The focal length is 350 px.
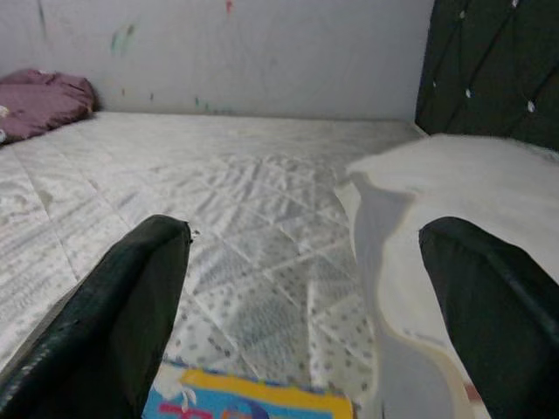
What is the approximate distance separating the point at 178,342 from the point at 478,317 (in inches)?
13.42

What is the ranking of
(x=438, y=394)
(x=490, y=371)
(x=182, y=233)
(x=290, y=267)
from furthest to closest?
1. (x=290, y=267)
2. (x=438, y=394)
3. (x=182, y=233)
4. (x=490, y=371)

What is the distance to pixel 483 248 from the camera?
0.253ft

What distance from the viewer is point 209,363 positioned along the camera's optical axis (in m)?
0.342

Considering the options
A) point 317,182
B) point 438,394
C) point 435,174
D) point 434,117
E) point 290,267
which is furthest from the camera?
point 434,117

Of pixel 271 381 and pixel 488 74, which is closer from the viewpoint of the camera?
pixel 271 381

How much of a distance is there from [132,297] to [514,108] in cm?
78.8

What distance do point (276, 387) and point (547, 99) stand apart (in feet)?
2.001

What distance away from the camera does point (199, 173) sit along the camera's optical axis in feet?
2.636

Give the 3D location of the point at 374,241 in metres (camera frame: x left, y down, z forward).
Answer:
(-0.098, 0.038, 0.364)

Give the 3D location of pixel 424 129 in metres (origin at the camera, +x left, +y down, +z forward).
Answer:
(-0.479, -0.244, 1.162)

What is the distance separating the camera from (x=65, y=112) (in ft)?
4.058

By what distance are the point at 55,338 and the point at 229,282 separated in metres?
0.406

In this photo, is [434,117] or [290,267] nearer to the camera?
[290,267]

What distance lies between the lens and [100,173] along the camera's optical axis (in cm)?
80.0

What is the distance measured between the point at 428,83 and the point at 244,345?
108.3 centimetres

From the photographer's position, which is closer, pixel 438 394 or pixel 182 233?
pixel 182 233

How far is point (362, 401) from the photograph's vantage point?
1.035ft

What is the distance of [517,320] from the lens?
6.5 centimetres

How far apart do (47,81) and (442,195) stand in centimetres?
155.7

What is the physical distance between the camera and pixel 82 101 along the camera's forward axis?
1.326 m

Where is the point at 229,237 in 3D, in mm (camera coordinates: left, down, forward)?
(75, 51, 553)

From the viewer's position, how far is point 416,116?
1259 mm
